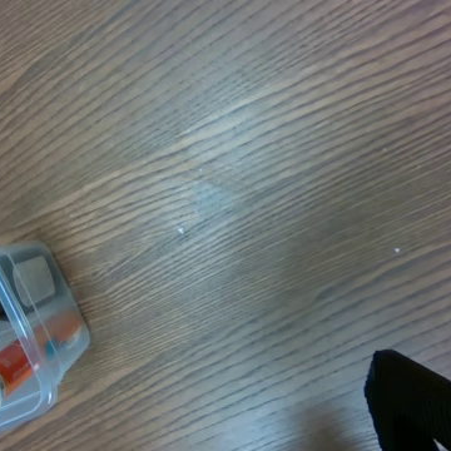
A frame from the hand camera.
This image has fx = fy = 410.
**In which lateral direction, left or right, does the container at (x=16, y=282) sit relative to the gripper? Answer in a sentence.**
The lateral correction needed for the container at (x=16, y=282) is to the left.

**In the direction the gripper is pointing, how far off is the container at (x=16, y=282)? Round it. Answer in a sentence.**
The gripper's remaining advance to be level with the container at (x=16, y=282) is 0.18 m.

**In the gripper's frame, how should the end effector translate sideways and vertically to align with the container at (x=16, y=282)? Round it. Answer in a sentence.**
Aligning the claw with the container at (x=16, y=282) in the tool frame takes 0.11 m left and 0.09 m down.

